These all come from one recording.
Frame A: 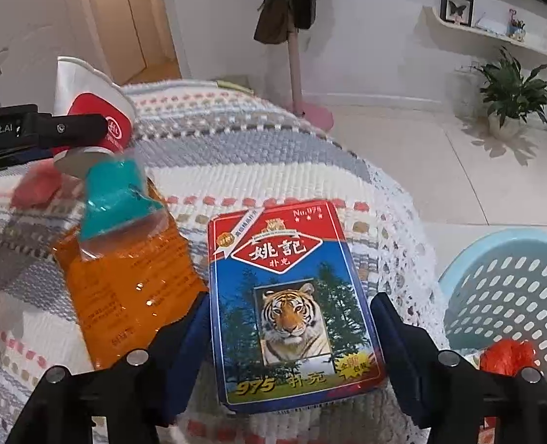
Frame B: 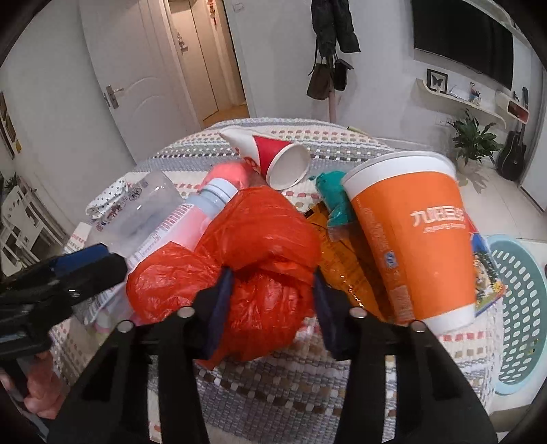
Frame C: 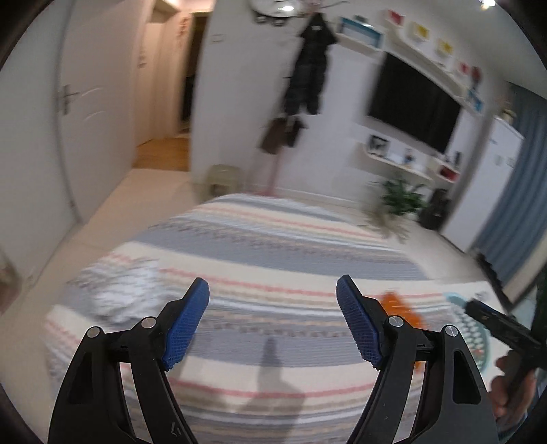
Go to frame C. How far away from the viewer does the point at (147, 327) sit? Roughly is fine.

6 centimetres

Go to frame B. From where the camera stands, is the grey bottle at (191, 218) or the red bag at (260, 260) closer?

The red bag

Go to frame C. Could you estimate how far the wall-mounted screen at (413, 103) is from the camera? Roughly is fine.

129 centimetres

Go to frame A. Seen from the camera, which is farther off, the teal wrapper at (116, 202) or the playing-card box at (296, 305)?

The teal wrapper

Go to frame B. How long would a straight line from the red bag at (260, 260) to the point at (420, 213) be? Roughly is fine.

9 centimetres

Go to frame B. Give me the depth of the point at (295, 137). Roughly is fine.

28 centimetres

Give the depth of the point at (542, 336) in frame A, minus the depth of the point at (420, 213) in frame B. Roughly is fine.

15 centimetres

